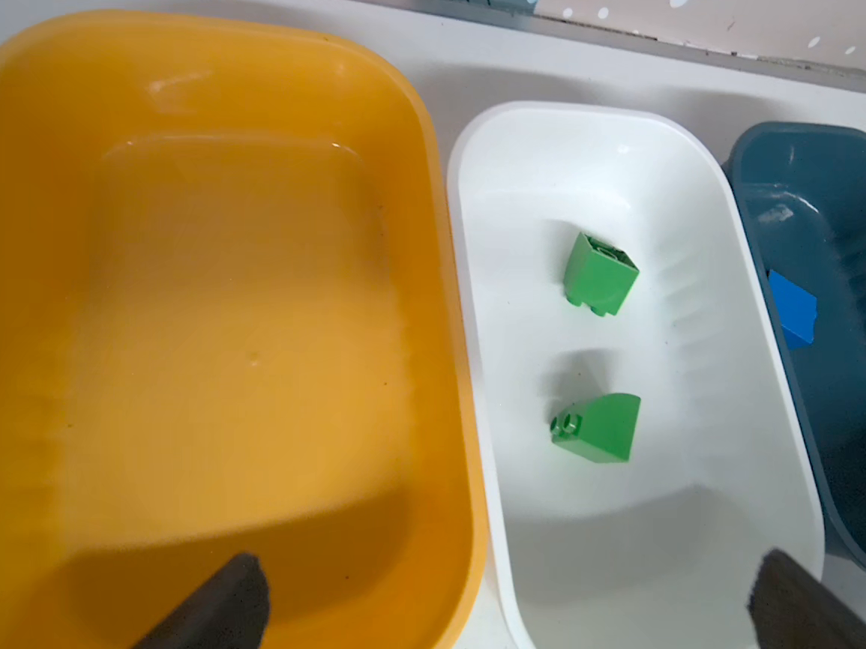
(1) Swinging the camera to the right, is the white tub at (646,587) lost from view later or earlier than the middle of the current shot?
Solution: Later
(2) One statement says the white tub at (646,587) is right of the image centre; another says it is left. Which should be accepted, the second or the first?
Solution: The first
